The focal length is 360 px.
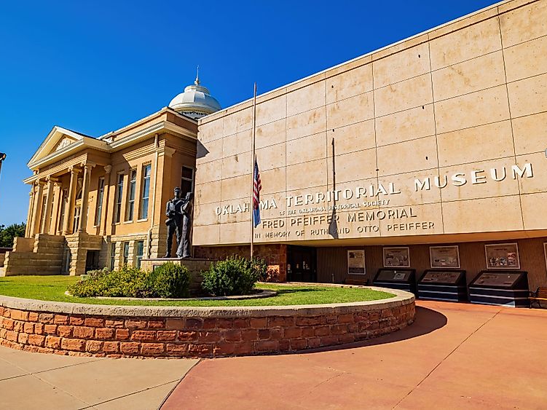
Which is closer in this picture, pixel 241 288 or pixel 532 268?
pixel 241 288

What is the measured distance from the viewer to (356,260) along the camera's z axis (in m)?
18.3

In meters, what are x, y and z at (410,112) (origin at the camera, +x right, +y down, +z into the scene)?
(5.42, -3.67, 14.46)

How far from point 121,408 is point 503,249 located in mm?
15145

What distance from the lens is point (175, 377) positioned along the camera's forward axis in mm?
4770

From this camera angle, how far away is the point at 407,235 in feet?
45.6

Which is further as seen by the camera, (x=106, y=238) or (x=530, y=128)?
(x=106, y=238)

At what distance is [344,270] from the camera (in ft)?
61.5

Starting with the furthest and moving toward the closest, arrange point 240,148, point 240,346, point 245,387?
point 240,148
point 240,346
point 245,387

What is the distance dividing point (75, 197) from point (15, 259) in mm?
6663

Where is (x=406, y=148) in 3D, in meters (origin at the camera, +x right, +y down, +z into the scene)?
(5.20, -2.20, 14.33)

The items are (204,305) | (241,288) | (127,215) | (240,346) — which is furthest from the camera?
(127,215)

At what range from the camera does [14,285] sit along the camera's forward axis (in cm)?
1271

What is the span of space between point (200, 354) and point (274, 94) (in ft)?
51.9

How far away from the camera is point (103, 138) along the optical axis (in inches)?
1148

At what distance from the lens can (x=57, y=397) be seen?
4.06 meters

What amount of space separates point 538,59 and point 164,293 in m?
13.7

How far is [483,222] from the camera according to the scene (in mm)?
12353

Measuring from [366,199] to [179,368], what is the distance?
11431mm

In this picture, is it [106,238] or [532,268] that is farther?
[106,238]

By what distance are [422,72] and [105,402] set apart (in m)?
15.0

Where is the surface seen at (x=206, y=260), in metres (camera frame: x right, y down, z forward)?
(-2.00, 1.65, 10.78)

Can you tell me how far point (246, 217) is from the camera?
18915mm
